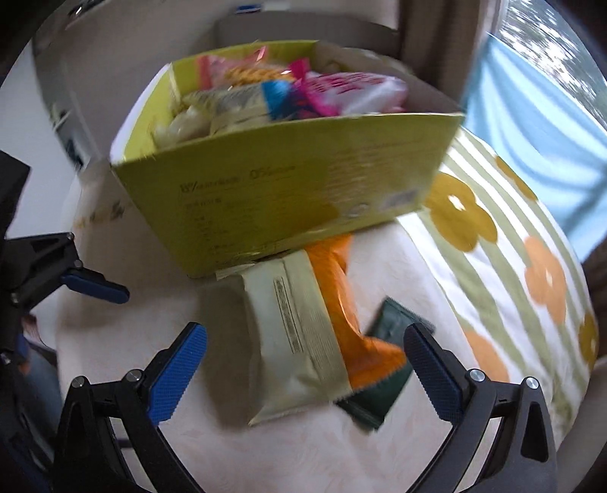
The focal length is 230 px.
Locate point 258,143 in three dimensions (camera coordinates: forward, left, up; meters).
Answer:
(0.092, 0.020, 0.050)

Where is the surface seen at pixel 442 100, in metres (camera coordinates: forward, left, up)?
(0.145, -0.125, 0.142)

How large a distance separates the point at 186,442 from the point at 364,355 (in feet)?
0.478

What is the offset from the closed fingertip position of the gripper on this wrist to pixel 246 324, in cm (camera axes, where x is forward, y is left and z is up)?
(3.6, 4.4, -1.2)

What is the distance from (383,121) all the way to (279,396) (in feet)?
0.491

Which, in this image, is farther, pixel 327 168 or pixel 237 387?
pixel 237 387

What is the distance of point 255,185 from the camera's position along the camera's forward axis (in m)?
0.114

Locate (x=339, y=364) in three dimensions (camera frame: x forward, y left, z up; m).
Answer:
(0.106, -0.017, -0.052)

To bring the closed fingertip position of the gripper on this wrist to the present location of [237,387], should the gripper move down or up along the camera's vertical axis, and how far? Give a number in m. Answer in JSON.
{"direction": "down", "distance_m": 0.054}

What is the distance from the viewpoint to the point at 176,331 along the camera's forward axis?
160mm

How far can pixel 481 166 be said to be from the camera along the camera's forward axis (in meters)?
0.629

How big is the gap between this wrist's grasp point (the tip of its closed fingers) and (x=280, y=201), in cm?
7.1

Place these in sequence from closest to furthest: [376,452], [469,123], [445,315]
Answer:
[376,452] → [445,315] → [469,123]

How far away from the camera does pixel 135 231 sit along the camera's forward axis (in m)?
0.213

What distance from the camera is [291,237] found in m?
0.172

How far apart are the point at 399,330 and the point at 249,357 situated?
0.117 metres

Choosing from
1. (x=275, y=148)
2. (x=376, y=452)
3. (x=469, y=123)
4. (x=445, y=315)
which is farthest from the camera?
(x=469, y=123)

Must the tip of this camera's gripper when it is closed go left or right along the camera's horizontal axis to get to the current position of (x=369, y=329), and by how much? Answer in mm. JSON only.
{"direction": "right", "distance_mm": 49}

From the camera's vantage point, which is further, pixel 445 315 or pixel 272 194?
pixel 445 315

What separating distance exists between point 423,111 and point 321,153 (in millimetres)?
150

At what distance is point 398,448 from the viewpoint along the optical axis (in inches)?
4.72

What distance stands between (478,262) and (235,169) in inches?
21.95

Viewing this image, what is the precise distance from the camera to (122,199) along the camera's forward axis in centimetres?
24.5

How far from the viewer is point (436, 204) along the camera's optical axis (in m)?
0.504

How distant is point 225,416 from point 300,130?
181mm

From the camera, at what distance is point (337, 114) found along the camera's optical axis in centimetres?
12.5

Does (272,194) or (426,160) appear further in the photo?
(426,160)
